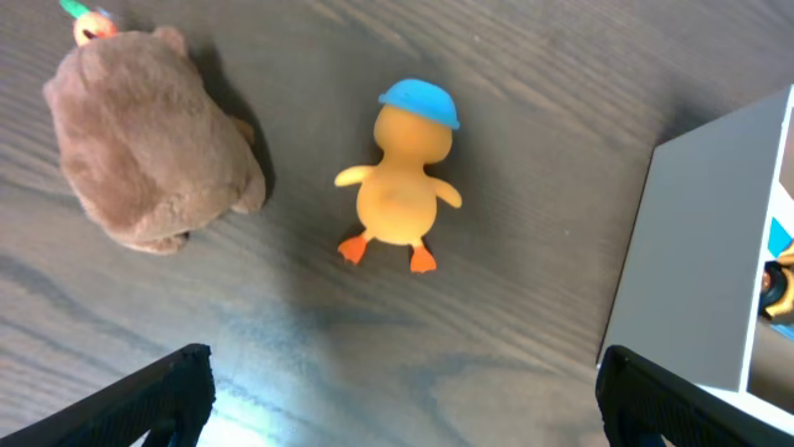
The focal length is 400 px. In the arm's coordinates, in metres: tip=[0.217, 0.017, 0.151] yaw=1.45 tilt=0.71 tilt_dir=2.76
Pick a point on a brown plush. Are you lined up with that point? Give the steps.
Brown plush: pixel (161, 167)
Going straight down, the gripper lands at: (339, 335)
Error right in the picture: about -0.089 m
Error up in the picture: about 0.077 m
Picture right, in the arm's axes = (cos(yaw), sin(yaw)) = (cos(1.45), sin(1.45)) = (0.121, 0.993)
Picture up, in the arm's axes = (-sin(yaw), cos(yaw)) = (-0.993, 0.121)
Move = error right * picture right + error up * picture up = -0.089 * (0.121, 0.993) + 0.077 * (-0.993, 0.121) = (-0.087, -0.079) m
New position = tip + move = (0.217, 0.017) + (-0.087, -0.079) = (0.130, -0.062) m
Distance to move = sqrt((-0.087)^2 + (-0.079)^2) = 0.118 m
Lined up (within 0.02 m)? 0.118 >= 0.02, so no
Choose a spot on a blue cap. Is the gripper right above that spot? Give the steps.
Blue cap: pixel (412, 94)
Going straight down, the gripper lands at: (339, 335)
Error right in the picture: about 0.033 m
Error up in the picture: about 0.141 m
Picture right, in the arm's axes = (cos(yaw), sin(yaw)) = (cos(1.45), sin(1.45)) = (0.121, 0.993)
Picture up, in the arm's axes = (-sin(yaw), cos(yaw)) = (-0.993, 0.121)
Move = error right * picture right + error up * picture up = 0.033 * (0.121, 0.993) + 0.141 * (-0.993, 0.121) = (-0.136, 0.050) m
New position = tip + move = (0.217, 0.017) + (-0.136, 0.050) = (0.081, 0.067) m
Distance to move = sqrt((-0.136)^2 + 0.050^2) = 0.145 m
Lined up (within 0.02 m)? 0.145 >= 0.02, so no
